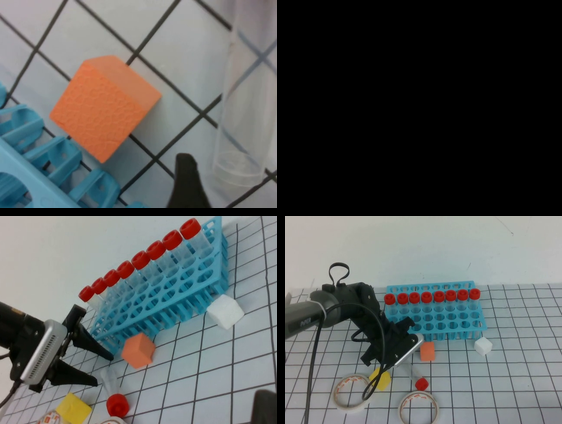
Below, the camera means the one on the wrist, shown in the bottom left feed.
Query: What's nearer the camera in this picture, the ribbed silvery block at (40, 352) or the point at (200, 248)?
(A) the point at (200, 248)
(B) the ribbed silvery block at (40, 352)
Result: B
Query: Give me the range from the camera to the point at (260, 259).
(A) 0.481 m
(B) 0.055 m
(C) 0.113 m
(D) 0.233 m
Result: A
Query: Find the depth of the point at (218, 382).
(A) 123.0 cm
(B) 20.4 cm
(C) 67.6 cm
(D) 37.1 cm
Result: D
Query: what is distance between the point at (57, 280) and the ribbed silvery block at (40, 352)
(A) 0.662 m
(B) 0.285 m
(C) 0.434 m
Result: C
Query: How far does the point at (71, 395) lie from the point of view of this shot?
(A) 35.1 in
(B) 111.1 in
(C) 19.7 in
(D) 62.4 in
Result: C
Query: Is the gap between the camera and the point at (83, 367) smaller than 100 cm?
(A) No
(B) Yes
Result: B
